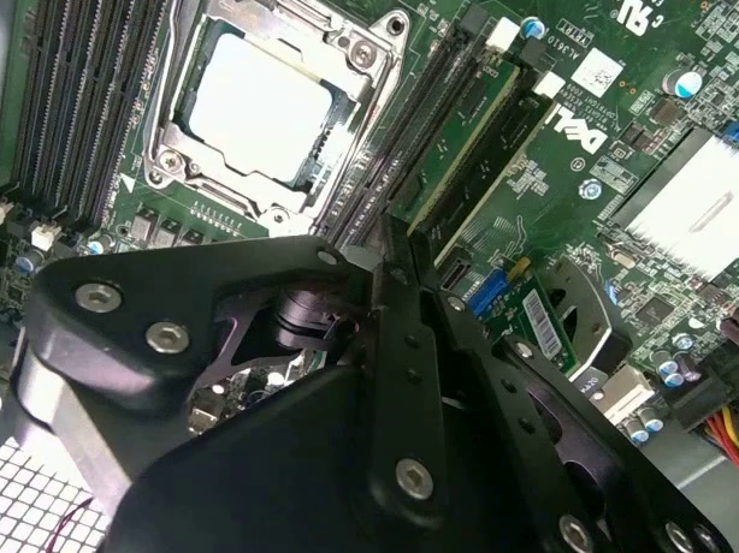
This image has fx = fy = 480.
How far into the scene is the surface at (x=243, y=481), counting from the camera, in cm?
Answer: Roughly 6.0 centimetres.
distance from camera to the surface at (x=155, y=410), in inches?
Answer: Close to 2.7 inches.
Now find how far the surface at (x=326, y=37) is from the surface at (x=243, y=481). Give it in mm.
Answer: 142 millimetres or so.
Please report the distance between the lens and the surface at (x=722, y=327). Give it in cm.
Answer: 20.6 centimetres or so.
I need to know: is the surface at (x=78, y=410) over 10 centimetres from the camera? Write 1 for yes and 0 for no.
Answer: 0
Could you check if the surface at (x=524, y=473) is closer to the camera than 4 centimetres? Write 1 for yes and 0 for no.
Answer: 0
